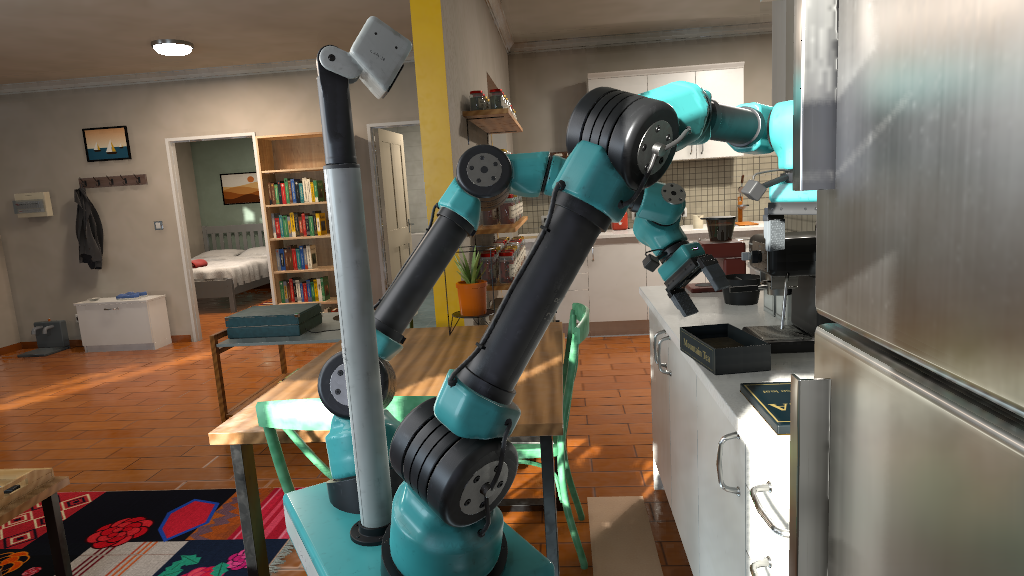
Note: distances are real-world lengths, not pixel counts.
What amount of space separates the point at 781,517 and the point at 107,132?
6.967 meters

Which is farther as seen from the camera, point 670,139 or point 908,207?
point 670,139

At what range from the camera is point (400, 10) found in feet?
14.586

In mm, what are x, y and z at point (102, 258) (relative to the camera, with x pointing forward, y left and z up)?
(6362, 4128, 297)

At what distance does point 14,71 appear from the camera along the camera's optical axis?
5577 mm

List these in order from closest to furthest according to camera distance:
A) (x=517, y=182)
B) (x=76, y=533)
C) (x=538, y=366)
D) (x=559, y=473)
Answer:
1. (x=517, y=182)
2. (x=538, y=366)
3. (x=559, y=473)
4. (x=76, y=533)

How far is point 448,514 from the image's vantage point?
2.505 ft

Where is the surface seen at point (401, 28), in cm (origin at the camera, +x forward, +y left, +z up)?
(493.2, 86.3, 202.8)

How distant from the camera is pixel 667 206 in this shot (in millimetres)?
1239

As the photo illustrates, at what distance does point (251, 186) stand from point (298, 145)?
4316 mm

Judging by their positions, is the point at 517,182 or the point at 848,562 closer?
the point at 848,562

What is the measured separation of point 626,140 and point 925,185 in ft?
1.062

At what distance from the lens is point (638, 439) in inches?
131.44

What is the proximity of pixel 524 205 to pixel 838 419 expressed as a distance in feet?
17.629

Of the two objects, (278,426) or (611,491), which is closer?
(278,426)

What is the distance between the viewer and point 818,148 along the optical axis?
2.077 ft

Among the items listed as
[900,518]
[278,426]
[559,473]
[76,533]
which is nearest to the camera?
[900,518]

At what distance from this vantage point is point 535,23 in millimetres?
5031

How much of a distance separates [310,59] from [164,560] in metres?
4.640

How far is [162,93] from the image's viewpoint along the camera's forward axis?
6042mm

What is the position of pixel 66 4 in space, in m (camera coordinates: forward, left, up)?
(3.882, 2.740, 1.744)

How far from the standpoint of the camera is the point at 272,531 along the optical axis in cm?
262.6

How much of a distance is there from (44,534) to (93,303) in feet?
13.303
